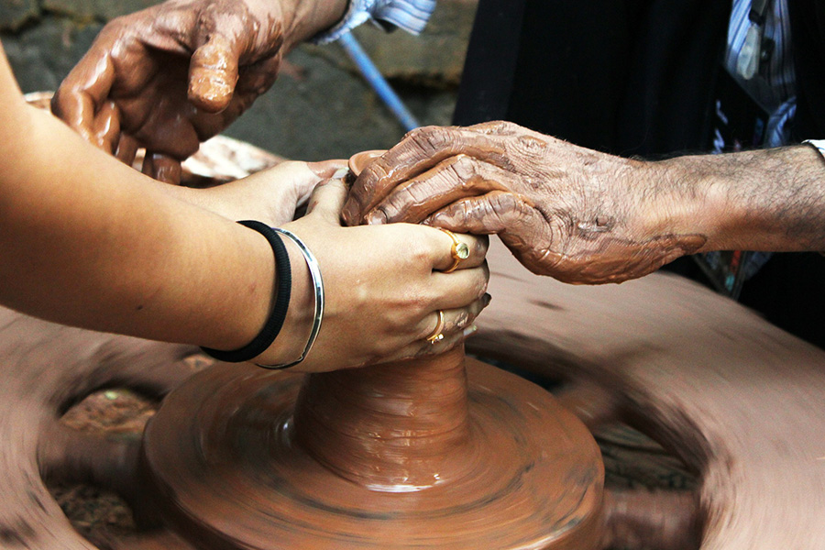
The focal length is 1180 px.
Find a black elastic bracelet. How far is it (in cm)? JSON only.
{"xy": [276, 310], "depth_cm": 55.3}
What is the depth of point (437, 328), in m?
0.622
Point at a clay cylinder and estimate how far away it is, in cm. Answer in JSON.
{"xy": [388, 422], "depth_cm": 64.6}
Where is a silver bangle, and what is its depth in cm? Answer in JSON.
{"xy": [316, 293], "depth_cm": 56.0}
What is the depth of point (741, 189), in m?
0.723
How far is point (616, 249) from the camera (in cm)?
68.9
